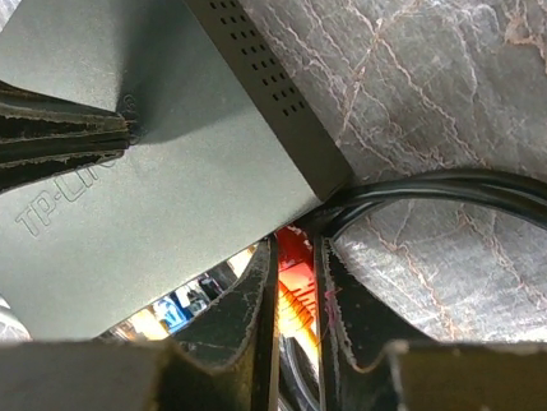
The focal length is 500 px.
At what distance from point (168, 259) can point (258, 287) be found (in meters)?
0.067

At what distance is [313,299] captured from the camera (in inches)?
6.15

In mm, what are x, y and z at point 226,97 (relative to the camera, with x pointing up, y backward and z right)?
(28, -130, -12)

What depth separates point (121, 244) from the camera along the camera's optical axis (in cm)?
17.2

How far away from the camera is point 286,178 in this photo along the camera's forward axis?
0.131 m

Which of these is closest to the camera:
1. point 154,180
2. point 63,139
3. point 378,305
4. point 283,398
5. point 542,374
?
point 542,374

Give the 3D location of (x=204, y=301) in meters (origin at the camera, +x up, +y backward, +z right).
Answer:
(-0.033, -0.178, -0.024)

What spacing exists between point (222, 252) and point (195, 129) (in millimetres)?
38

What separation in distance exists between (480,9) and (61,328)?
0.626ft

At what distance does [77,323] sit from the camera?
0.663ft

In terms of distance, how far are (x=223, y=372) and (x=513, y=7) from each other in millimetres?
110

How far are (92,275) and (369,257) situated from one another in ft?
0.329

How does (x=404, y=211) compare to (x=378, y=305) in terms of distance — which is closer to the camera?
(x=378, y=305)

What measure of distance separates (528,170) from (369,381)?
10.2 cm

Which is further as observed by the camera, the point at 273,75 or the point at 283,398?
the point at 283,398

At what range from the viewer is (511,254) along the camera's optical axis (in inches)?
5.32

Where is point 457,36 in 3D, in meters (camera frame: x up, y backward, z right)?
(0.043, -0.121, 0.046)

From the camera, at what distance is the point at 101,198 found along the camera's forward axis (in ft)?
0.552

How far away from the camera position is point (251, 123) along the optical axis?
0.129 meters

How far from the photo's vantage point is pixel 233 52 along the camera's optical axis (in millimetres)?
131

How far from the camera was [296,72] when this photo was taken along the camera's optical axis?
5.72 inches

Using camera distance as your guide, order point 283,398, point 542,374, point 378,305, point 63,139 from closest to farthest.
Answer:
1. point 542,374
2. point 378,305
3. point 63,139
4. point 283,398
